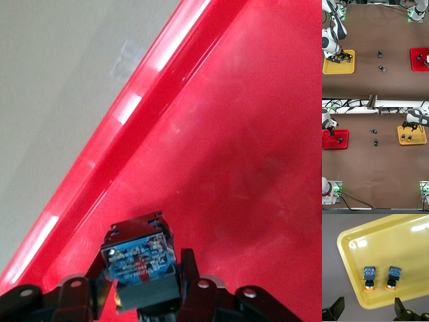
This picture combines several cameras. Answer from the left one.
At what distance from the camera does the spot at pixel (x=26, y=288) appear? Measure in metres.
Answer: 0.108 m
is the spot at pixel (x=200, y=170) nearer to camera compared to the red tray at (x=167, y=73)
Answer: no
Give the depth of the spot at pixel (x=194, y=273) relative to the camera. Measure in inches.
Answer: 5.0 in
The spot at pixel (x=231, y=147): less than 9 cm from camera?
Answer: no
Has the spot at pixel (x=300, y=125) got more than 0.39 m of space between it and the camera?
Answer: no
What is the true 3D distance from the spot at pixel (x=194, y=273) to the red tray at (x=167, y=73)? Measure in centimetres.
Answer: 10.5 cm
